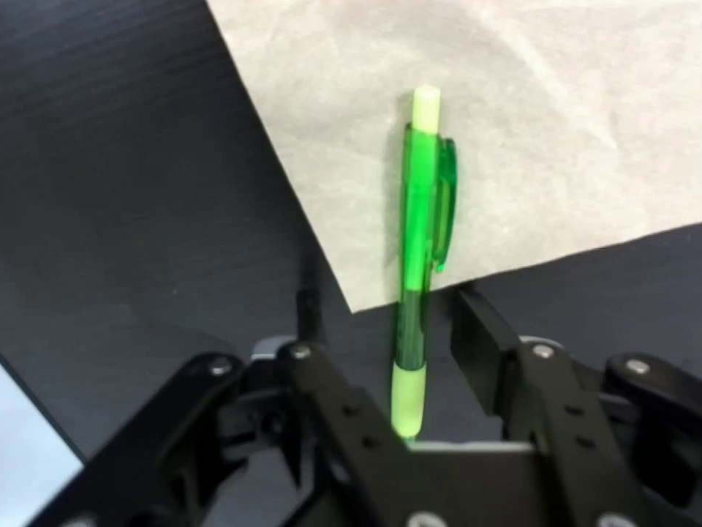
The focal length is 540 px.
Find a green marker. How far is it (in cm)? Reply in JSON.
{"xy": [428, 163], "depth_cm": 12.9}
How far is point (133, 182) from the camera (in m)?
0.15
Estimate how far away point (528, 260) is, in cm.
15.1
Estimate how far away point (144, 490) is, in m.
0.08
